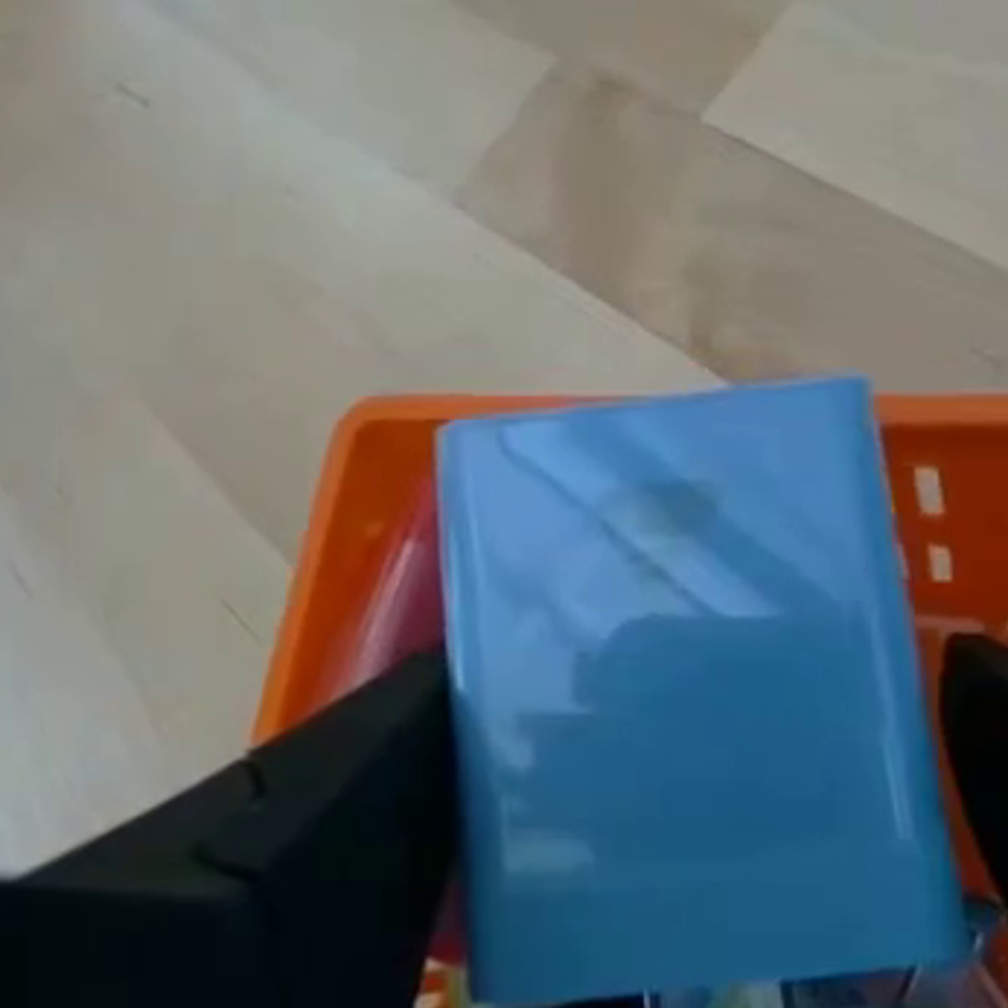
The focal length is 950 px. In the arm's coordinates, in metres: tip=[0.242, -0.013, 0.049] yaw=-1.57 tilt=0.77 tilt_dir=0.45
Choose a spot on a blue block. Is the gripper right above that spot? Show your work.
Blue block: at (680, 671)
Spot straight below the gripper: (722, 682)
Error right in the image ≈ 0.003 m
Error up in the image ≈ -0.003 m
Image right, in the arm's axes = (cos(yaw), sin(yaw)) = (cos(-1.57), sin(-1.57)) = (0.001, -1.000)
Image up, in the arm's axes = (-sin(yaw), cos(yaw)) = (1.000, 0.001)
Move = error right * image right + error up * image up = 0.003 * (0.001, -1.000) + (-0.003) * (1.000, 0.001) = (-0.003, -0.003) m
Target = tip + move = (0.242, -0.013) + (-0.003, -0.003) = (0.239, -0.016) m
Length of the move = sqrt((-0.003)^2 + (-0.003)^2) = 0.004 m
Lined up (within 0.02 m)? 0.004 < 0.02, so yes
